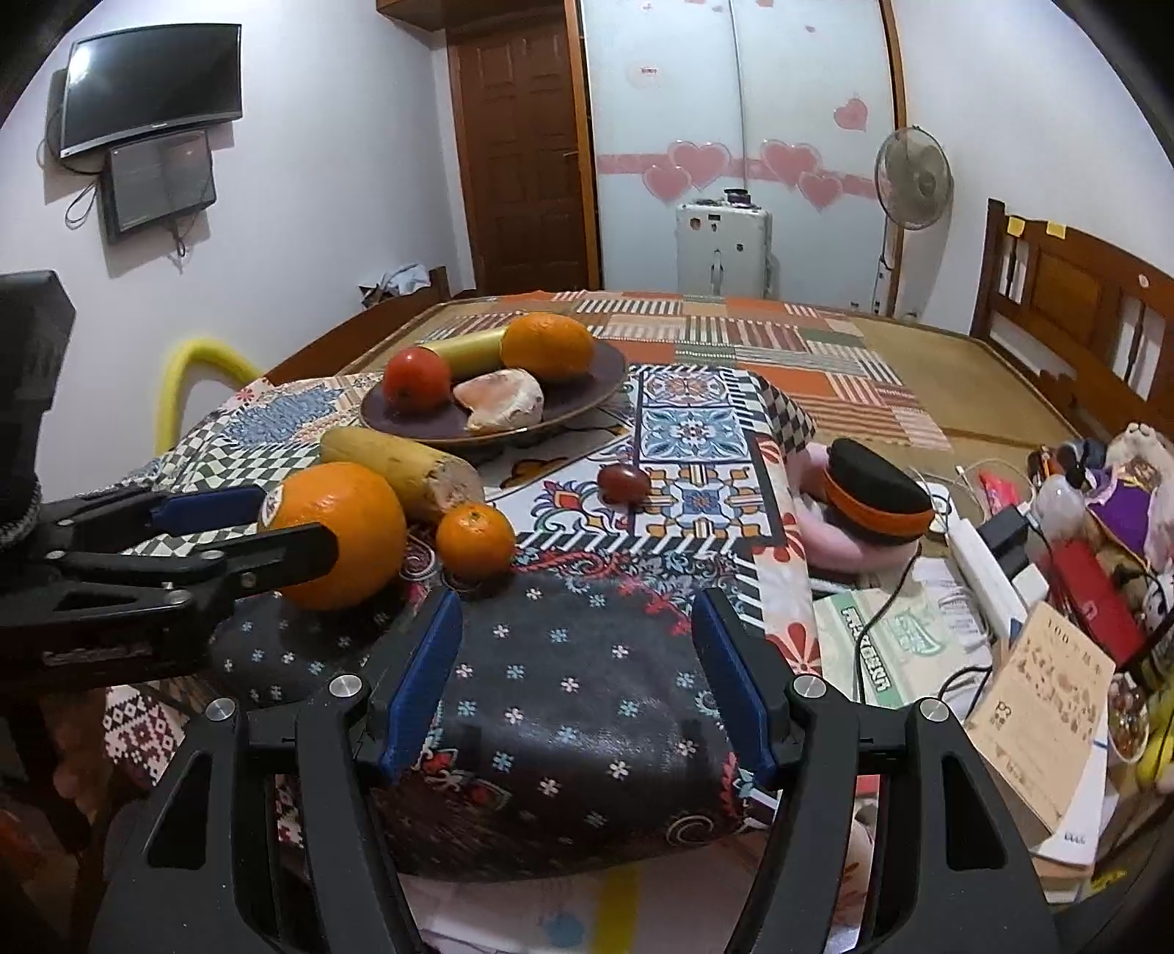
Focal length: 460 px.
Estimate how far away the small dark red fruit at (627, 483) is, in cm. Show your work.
Actual size ≈ 2.6 cm
Edge pixels: (598, 483), (650, 483)
Apparent size = 650 − 598 = 52 px
Depth = focal length × actual size / apparent size = 460 × 2.6 / 52 = 23.0 cm
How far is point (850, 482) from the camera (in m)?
0.38
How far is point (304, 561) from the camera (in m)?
0.13
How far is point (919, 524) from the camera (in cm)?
31.9
